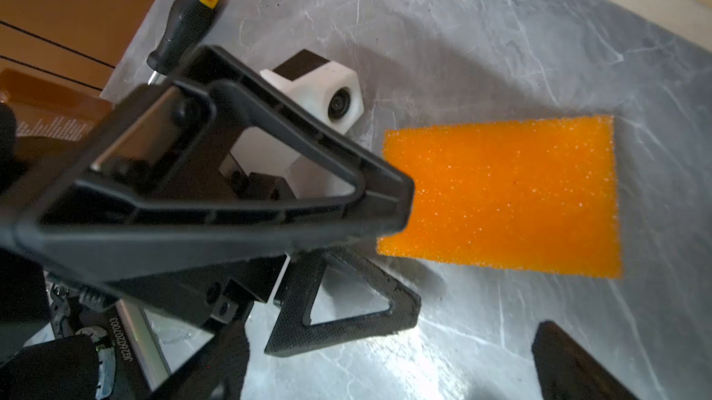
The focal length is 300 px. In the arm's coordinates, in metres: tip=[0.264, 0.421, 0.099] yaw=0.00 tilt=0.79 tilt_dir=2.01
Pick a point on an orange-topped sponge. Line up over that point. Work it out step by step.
Orange-topped sponge: at (517, 185)
Going straight down, the gripper lands at: (451, 293)
Error right in the image: about 0.040 m
Error up in the image: about 0.051 m
Image right, in the arm's axes = (cos(yaw), sin(yaw)) = (cos(0.00), sin(0.00)) = (1.000, 0.000)
Image up, in the arm's axes = (-sin(yaw), cos(yaw)) = (0.000, 1.000)
Move = error right * image right + error up * image up = 0.040 * (1.000, 0.000) + 0.051 * (0.000, 1.000) = (0.040, 0.051) m
Target = tip + move = (0.264, 0.421) + (0.040, 0.051) = (0.304, 0.472) m
Length of the move = sqrt(0.040^2 + 0.051^2) = 0.065 m
Lined up already (within 0.02 m)? 0.065 >= 0.02, so no
